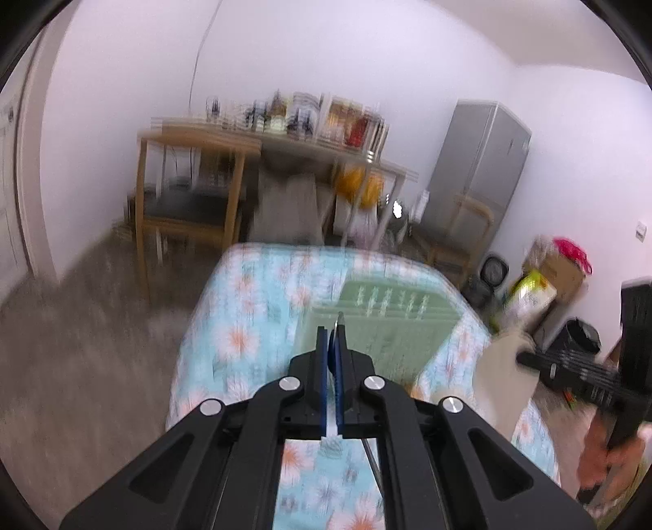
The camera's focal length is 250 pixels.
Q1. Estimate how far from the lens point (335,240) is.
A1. Roughly 1.87 m.

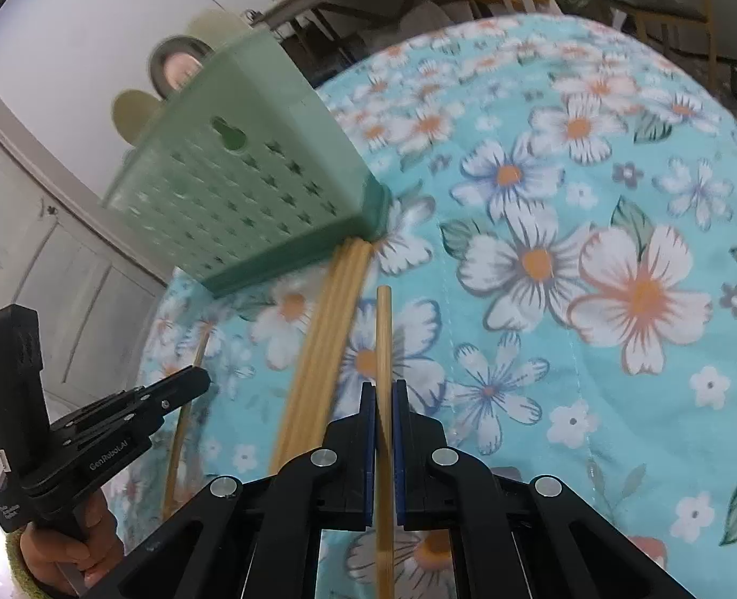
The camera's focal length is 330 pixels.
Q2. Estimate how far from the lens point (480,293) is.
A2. Roughly 0.14 m.

